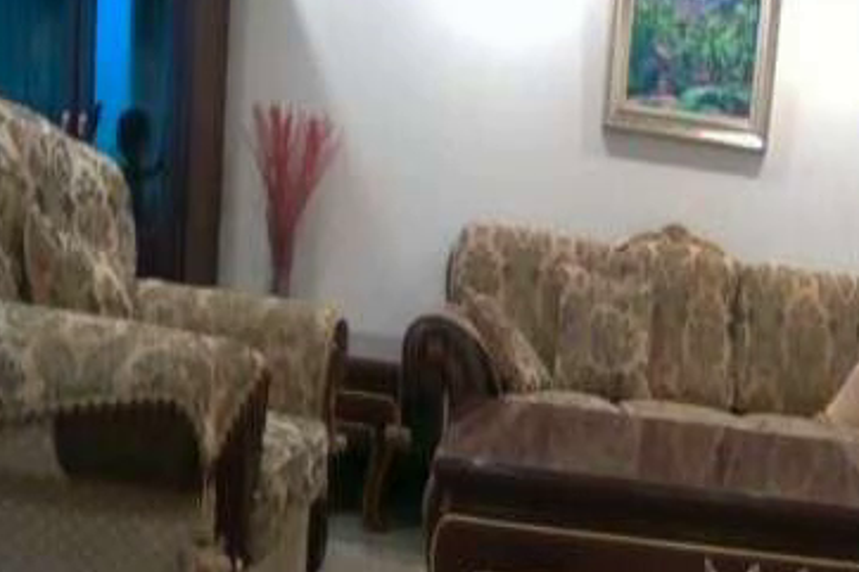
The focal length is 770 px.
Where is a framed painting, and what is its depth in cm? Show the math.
Location: (691, 46)
Edges: (611, 39), (774, 56)
Size in the image = √((774 - 611)² + (56 - 39)²) = 164 px
Physical size ≈ 78.6 cm
Depth = focal length · physical size / size in the image = 770 · 78.6 / 164 = 369.0 cm
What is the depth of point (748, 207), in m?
3.748
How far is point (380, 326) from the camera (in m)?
3.742
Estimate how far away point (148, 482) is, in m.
1.385
